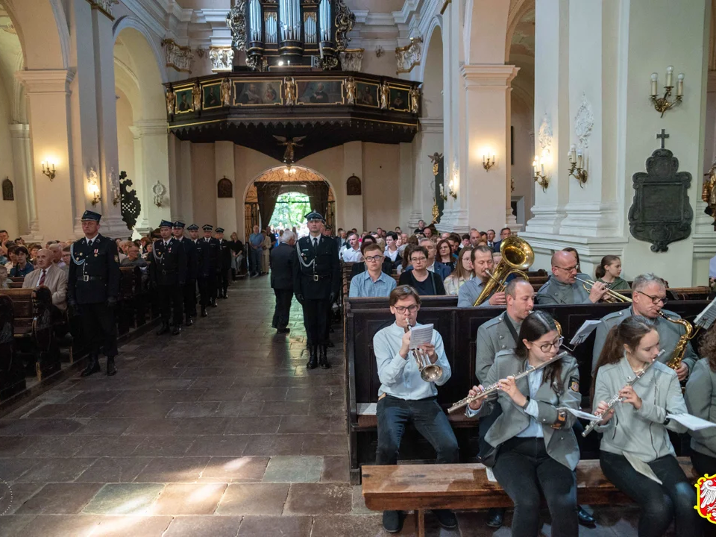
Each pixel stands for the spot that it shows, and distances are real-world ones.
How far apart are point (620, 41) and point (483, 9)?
15.9ft

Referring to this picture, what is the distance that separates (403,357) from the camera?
3.18m

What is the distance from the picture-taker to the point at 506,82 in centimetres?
1102

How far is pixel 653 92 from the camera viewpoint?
18.9 ft

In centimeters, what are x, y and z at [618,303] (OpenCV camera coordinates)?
(197, 27, 400)

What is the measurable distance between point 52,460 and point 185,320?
559cm

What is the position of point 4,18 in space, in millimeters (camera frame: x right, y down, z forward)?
(-8929, -6327, 13381)

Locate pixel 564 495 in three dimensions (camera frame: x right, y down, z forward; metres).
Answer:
(1.01, 1.11, 2.58)

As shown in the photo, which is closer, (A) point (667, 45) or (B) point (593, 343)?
(B) point (593, 343)

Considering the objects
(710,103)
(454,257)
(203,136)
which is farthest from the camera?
(203,136)

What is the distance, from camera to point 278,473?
12.4ft

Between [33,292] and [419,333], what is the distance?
479 cm

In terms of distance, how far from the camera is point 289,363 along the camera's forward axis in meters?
6.74

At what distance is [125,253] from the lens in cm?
985

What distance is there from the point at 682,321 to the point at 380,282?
260 cm

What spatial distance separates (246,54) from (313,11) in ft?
8.20

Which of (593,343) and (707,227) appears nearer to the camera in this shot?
(593,343)

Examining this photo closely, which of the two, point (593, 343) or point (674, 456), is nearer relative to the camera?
point (674, 456)

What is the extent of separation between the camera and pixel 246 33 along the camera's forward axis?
638 inches

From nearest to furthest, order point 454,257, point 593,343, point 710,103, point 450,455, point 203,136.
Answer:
point 450,455, point 593,343, point 454,257, point 710,103, point 203,136

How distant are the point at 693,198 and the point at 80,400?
22.6 feet

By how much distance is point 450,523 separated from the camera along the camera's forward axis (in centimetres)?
308

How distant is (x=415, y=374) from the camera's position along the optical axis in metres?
3.44
